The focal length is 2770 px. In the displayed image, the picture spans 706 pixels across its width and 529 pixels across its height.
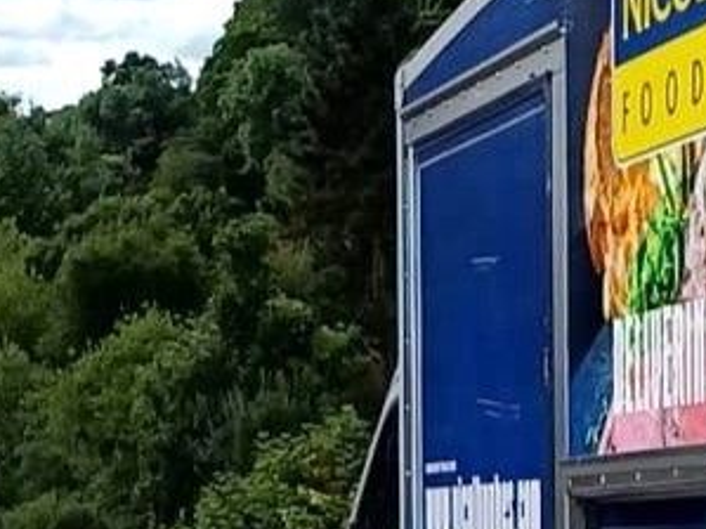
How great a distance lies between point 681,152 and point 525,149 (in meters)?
0.84

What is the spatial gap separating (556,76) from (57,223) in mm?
73892

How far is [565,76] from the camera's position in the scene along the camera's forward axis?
4.94m

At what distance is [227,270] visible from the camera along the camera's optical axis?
47.6 metres

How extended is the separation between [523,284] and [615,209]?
50cm

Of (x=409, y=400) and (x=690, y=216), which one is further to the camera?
(x=409, y=400)

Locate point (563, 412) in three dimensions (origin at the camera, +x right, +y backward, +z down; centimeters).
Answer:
(37, -491, 26)

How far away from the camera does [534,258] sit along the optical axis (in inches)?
200

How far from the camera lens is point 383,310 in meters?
55.0

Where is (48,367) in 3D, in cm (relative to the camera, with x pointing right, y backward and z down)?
(-621, -5716, 211)

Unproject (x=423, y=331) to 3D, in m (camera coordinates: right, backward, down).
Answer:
(0.15, -5.92, 0.14)

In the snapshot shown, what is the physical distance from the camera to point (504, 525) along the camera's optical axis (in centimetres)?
527

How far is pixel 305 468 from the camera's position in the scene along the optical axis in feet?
82.7

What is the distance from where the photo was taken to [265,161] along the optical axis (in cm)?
7296

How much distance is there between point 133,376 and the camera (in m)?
45.4

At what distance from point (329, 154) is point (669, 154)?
54963 mm

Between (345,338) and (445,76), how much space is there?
36179 mm

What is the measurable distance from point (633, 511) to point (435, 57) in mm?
1617

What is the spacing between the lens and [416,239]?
19.7 feet
